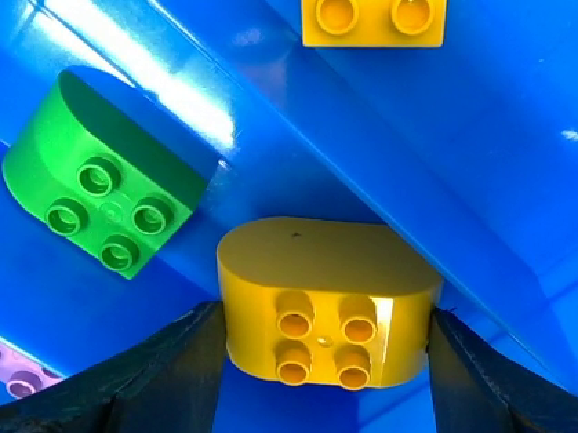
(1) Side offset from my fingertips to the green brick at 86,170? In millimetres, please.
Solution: left: 60 millimetres
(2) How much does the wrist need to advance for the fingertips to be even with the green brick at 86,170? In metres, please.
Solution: 0.021 metres
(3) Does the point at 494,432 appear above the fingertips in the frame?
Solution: no
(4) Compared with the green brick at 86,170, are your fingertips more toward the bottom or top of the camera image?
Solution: bottom
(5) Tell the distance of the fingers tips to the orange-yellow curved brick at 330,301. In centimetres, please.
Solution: 1.8 centimetres
